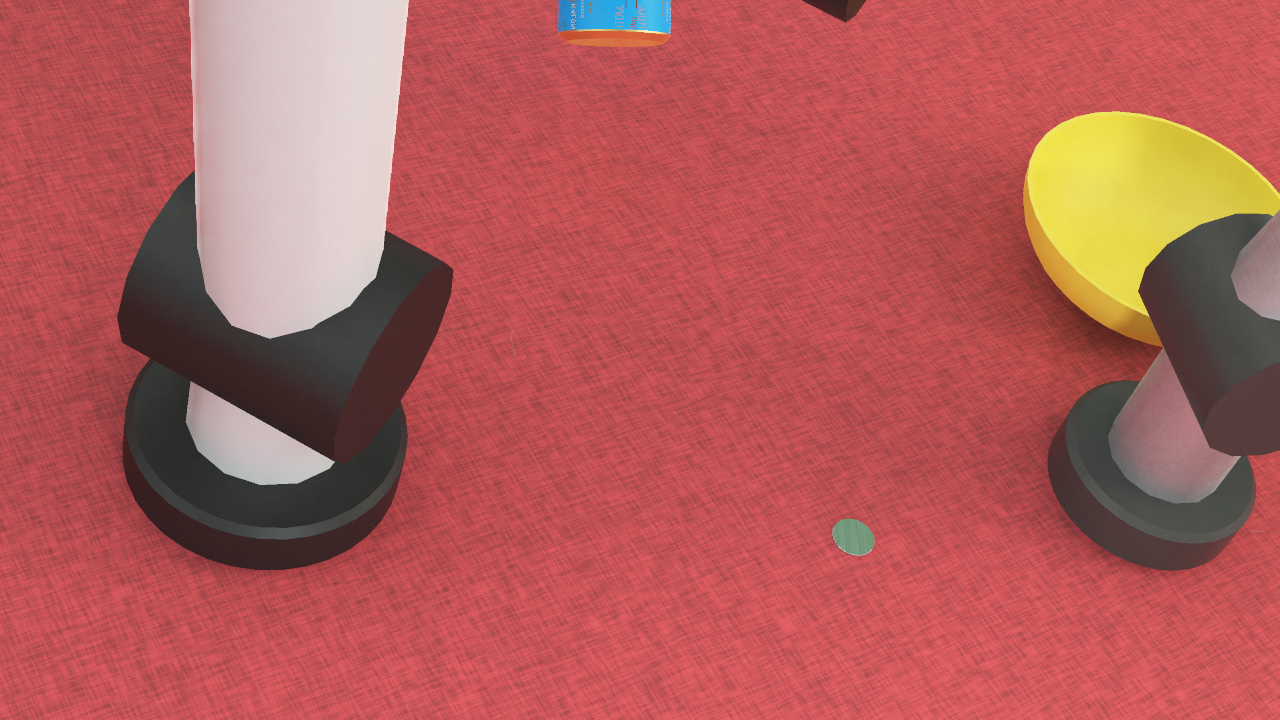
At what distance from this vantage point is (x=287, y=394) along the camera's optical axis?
3.050 ft

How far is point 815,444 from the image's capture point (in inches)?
45.78

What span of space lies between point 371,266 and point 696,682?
283 millimetres

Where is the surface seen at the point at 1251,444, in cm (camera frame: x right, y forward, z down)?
(32.3, 109.0, 4.5)

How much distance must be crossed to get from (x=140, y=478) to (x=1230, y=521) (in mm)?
593

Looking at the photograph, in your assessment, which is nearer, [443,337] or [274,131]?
[274,131]

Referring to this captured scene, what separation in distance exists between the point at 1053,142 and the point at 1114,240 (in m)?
0.078

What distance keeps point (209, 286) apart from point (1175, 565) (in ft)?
1.859

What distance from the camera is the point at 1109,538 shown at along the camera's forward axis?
1.153 m

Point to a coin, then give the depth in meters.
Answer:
(853, 537), 1.124 meters

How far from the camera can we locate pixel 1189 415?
3.622 feet

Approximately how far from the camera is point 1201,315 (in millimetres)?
1067

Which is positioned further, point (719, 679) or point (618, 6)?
point (618, 6)

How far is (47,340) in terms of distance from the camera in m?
1.081

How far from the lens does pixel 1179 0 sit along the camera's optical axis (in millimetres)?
1524

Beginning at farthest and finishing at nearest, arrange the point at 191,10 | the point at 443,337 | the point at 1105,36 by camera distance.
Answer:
the point at 1105,36
the point at 443,337
the point at 191,10

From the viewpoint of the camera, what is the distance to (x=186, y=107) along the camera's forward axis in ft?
3.978

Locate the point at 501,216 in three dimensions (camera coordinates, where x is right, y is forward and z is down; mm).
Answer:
(-82, 1217, -85)
